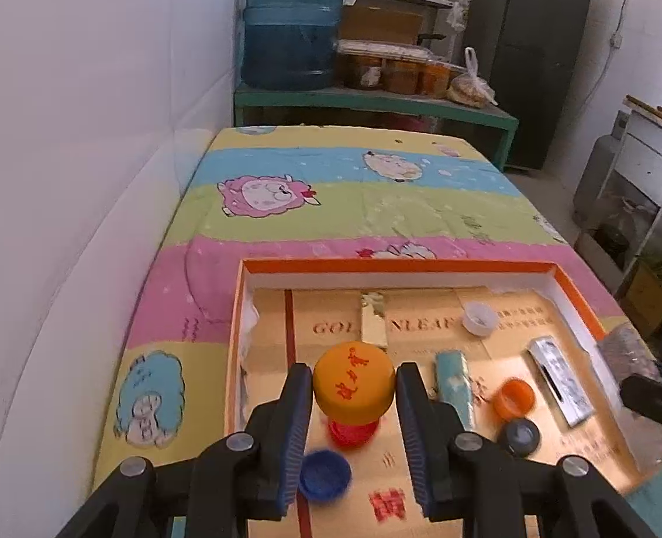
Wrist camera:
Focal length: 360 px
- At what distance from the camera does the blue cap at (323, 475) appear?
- Around 17.1 cm
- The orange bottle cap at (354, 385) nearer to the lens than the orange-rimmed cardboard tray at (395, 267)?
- Yes
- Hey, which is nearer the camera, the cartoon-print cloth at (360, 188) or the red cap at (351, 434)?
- The red cap
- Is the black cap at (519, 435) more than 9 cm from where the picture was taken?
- Yes
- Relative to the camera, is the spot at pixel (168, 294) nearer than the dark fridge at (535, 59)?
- Yes
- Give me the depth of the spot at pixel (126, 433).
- Around 18.5 cm
